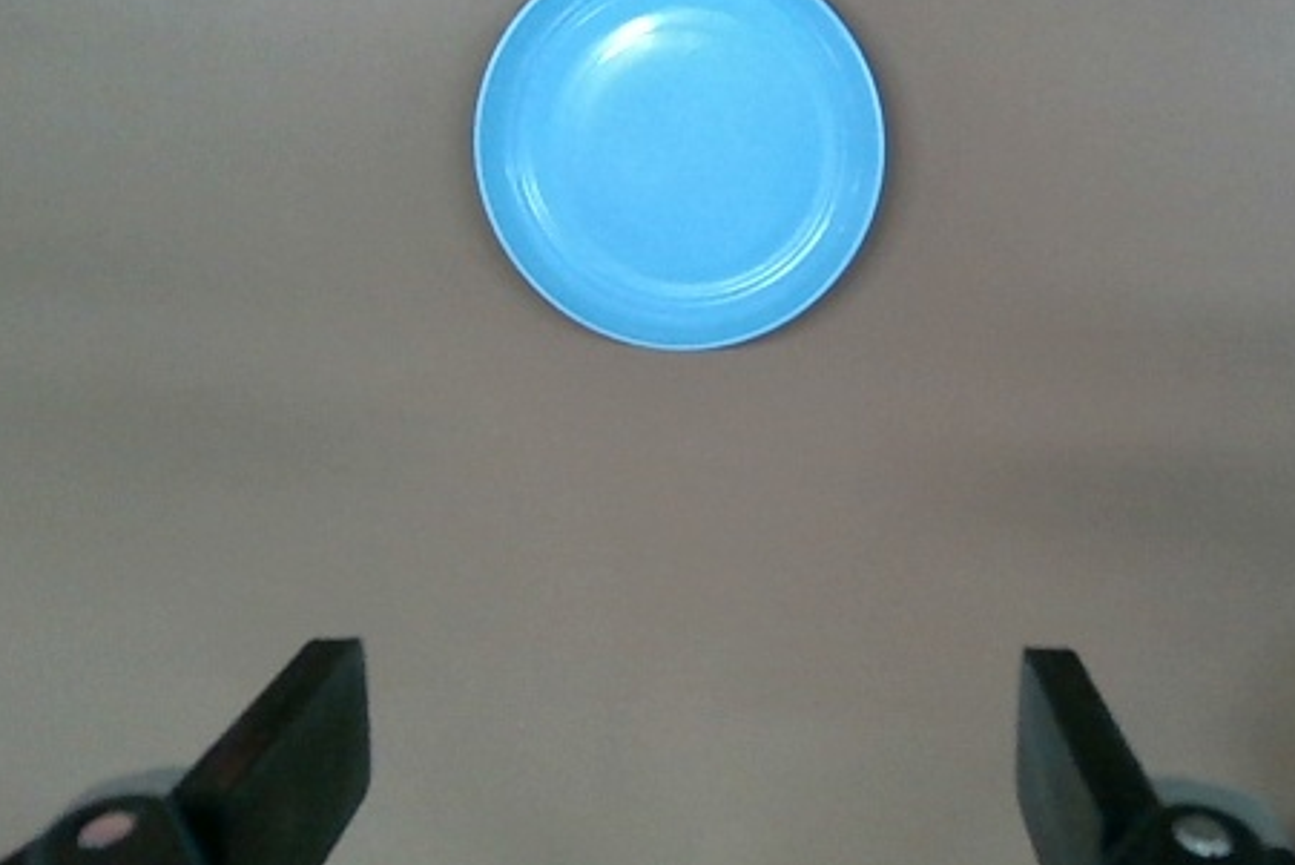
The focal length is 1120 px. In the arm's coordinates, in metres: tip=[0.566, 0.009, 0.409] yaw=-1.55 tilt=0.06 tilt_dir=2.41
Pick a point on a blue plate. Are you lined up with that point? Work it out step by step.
Blue plate: pixel (676, 107)
Going straight down, the gripper lands at: (780, 260)
Error right in the image: about -0.050 m
Error up in the image: about 0.077 m
Image right, in the arm's axes = (cos(yaw), sin(yaw)) = (cos(-1.55), sin(-1.55)) = (0.021, -1.000)
Image up, in the arm's axes = (-sin(yaw), cos(yaw)) = (1.000, 0.021)
Move = error right * image right + error up * image up = -0.050 * (0.021, -1.000) + 0.077 * (1.000, 0.021) = (0.076, 0.052) m
Goal = tip + move = (0.566, 0.009) + (0.076, 0.052) = (0.642, 0.061) m
Length of the move = sqrt(0.076^2 + 0.052^2) = 0.092 m
Lined up (within 0.02 m)? 0.092 >= 0.02, so no
